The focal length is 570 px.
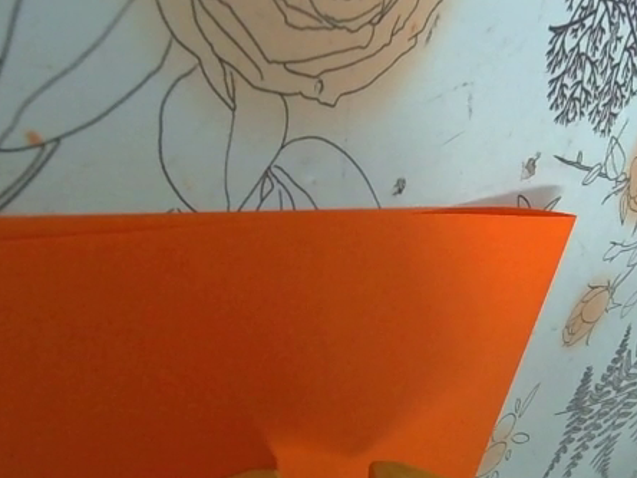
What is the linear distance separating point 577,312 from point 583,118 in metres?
0.054

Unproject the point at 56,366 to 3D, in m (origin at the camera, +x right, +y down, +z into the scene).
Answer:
(-0.028, 0.014, 0.059)

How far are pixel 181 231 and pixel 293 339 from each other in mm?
24

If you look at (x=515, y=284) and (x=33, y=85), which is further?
(x=515, y=284)

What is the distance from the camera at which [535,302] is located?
114mm

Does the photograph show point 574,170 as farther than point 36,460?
Yes

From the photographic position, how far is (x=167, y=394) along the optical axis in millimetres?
69

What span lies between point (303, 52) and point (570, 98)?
0.057 meters

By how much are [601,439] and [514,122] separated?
153 millimetres

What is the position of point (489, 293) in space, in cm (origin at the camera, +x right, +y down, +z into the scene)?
(3.1, 1.0, 10.2)

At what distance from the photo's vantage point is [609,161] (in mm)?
116

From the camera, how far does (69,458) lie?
64 millimetres

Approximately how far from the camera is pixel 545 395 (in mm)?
147

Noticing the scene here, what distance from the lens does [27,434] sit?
0.197 feet

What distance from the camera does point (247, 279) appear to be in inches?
2.74

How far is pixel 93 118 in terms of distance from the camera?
53 millimetres

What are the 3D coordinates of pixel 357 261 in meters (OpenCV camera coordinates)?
(0.006, 0.003, 0.080)

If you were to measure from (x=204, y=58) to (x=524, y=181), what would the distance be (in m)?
0.065

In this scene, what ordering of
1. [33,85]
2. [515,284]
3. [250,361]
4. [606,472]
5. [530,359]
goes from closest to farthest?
[33,85] → [250,361] → [515,284] → [530,359] → [606,472]

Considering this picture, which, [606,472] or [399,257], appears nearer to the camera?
[399,257]

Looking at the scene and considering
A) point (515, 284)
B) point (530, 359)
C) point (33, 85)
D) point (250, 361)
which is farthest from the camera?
point (530, 359)

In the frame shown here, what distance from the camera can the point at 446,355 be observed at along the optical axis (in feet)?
0.329
